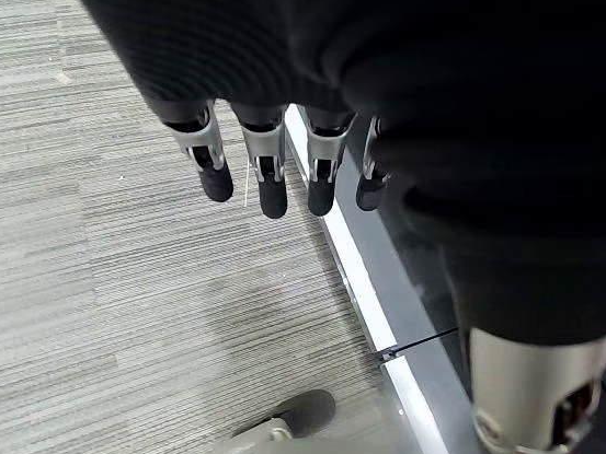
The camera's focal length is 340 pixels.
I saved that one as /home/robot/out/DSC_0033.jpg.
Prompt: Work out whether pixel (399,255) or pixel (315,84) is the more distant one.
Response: pixel (399,255)

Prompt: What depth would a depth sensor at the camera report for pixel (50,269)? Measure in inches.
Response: 23.0 inches

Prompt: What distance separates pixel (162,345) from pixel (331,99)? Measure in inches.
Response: 22.4 inches

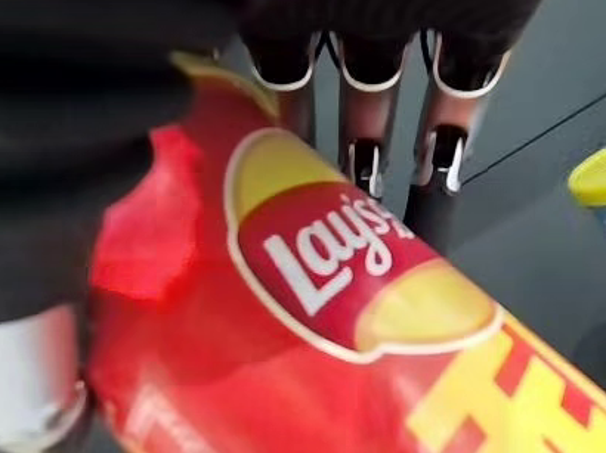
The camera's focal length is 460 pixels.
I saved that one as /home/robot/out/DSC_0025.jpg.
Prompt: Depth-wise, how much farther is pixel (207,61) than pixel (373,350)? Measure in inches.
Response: 1.2 inches

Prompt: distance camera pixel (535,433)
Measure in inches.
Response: 2.9 inches

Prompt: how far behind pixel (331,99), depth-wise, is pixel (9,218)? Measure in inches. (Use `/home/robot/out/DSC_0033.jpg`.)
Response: 20.9 inches

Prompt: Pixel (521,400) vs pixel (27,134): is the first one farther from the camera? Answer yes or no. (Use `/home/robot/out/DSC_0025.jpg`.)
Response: yes

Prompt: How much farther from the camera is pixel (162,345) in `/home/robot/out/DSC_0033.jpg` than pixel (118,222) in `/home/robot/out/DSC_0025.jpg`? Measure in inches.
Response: 18.3 inches

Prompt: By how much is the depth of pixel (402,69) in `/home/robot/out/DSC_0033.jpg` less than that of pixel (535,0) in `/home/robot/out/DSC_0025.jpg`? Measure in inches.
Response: 0.8 inches

